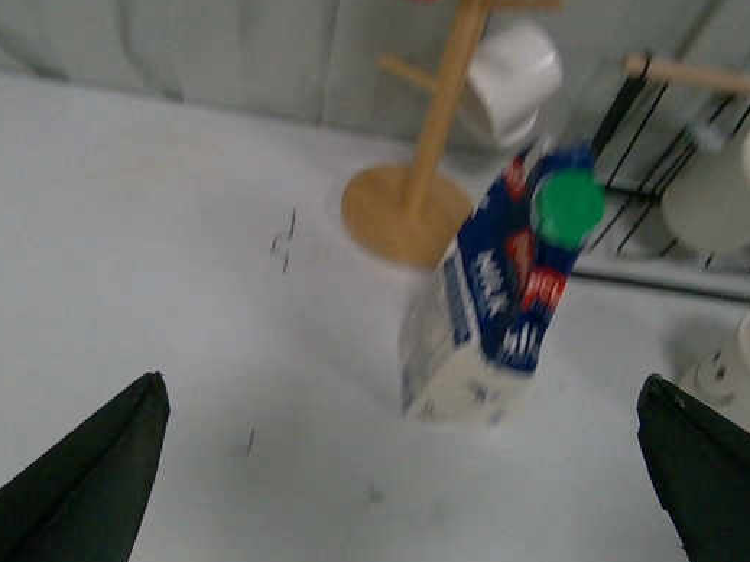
Would the cup sit on the right once the photo is rotated through 180 degrees?
No.
Before grasping, the arm should get the green cap at (x=568, y=201) into the image centre. Should the camera yaw right or left?
Right.
If a tool sweeps the cup rightward in the camera image, does the cup get closer to the green cap at (x=568, y=201)?
No.
